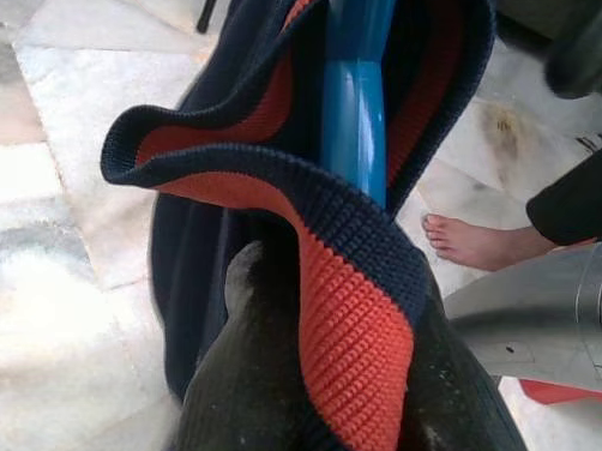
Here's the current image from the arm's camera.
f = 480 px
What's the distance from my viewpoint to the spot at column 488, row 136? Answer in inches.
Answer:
44.2 inches
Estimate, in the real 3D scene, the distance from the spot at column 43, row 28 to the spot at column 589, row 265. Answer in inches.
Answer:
39.7 inches
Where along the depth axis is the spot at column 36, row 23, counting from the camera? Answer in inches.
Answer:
36.5 inches
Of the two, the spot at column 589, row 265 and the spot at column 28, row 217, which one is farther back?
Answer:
The spot at column 28, row 217
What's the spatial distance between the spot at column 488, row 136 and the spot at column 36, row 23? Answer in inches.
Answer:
38.7 inches
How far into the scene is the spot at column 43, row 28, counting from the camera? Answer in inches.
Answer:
36.4 inches
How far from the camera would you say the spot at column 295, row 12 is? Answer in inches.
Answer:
2.9 inches
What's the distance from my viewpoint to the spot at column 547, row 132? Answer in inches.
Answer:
46.6 inches
